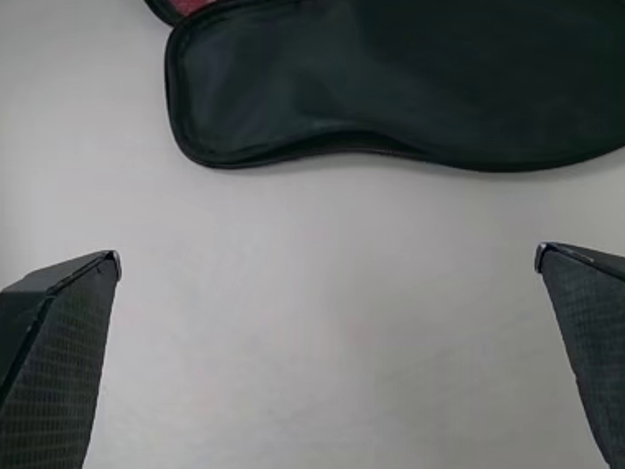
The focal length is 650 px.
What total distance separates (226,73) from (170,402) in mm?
165

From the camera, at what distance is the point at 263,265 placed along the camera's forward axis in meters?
0.267

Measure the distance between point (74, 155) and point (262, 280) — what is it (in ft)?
0.409

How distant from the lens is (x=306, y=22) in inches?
13.17

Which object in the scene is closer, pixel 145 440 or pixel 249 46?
pixel 145 440

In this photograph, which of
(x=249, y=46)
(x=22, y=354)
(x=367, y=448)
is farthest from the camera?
(x=249, y=46)

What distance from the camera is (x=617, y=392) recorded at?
8.7 cm

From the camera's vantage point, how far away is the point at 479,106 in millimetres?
298

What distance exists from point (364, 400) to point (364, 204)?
8.3 cm

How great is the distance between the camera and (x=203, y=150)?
0.295 metres

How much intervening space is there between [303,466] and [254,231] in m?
0.098

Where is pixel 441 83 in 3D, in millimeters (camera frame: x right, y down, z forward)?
(59, -70, 307)

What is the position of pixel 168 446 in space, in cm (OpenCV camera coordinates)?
(-5.1, 7.5, 23.0)

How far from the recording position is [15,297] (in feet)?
0.249

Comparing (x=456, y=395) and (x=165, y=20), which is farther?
(x=165, y=20)

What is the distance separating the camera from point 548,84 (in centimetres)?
29.9

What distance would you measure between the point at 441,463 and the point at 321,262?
0.283 ft

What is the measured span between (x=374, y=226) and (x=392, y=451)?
89 millimetres

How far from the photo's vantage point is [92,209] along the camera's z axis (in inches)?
11.64

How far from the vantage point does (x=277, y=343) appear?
0.813ft

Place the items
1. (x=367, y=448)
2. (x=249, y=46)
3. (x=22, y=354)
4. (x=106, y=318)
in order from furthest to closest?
(x=249, y=46) > (x=367, y=448) > (x=106, y=318) > (x=22, y=354)

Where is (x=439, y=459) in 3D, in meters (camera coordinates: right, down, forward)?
(0.042, 0.075, 0.223)
